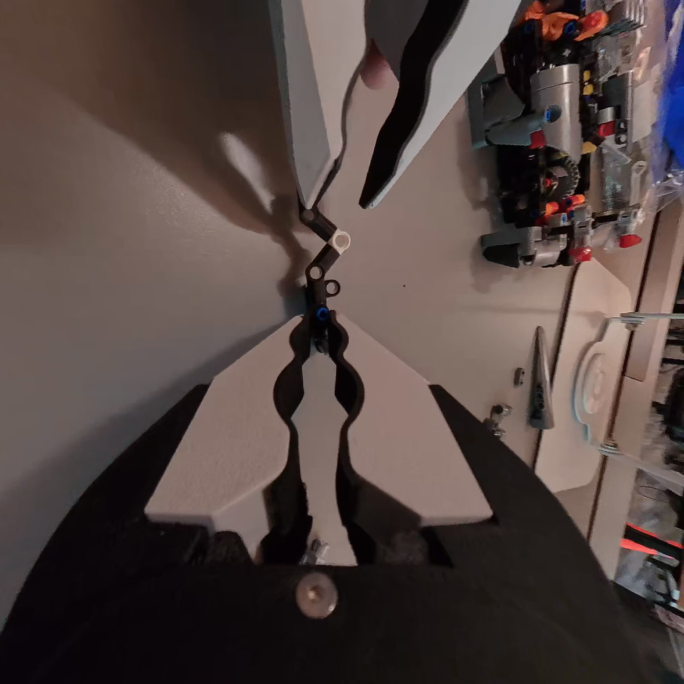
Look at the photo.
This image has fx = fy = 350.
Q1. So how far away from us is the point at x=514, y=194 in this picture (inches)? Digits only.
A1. 9

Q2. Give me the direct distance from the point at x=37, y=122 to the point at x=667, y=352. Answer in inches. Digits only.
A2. 192

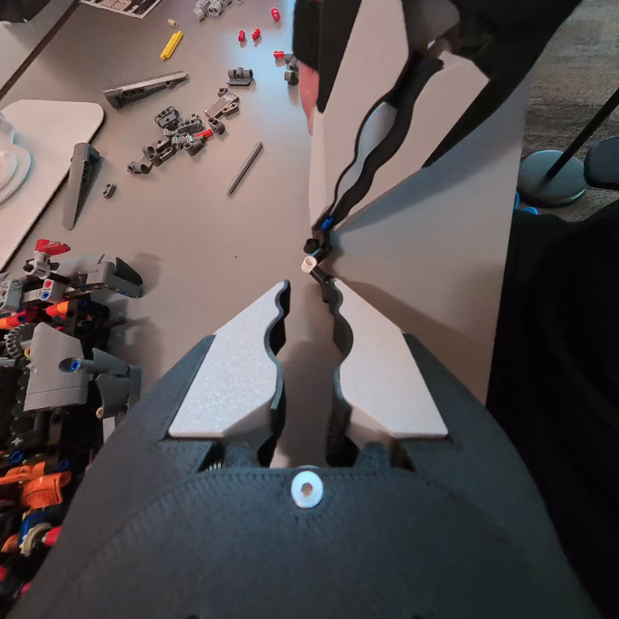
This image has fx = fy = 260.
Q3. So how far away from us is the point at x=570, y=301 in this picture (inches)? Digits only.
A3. 8

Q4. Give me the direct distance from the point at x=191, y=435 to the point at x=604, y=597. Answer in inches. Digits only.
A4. 13

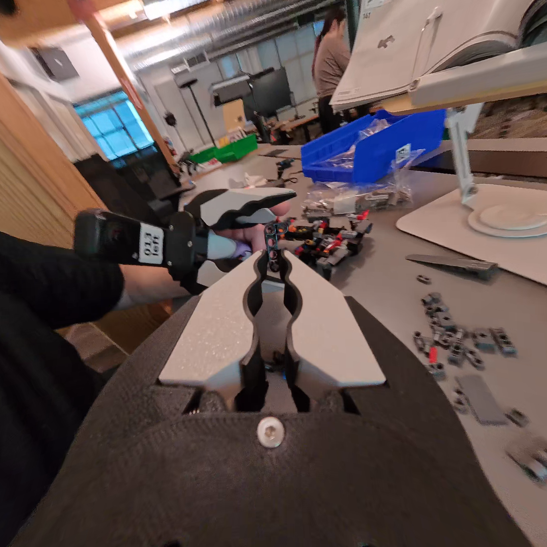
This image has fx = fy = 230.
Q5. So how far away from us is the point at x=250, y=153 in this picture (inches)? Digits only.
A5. 72

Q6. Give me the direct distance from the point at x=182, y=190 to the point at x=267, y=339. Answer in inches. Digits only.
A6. 49

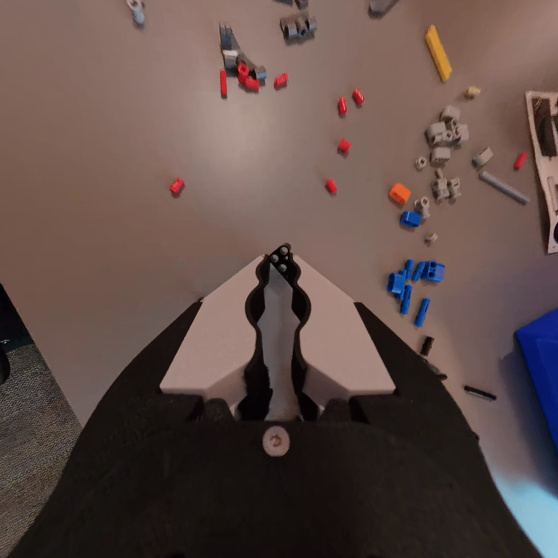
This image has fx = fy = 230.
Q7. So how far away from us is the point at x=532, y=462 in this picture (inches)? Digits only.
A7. 8

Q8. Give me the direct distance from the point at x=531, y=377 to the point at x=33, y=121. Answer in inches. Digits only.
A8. 17

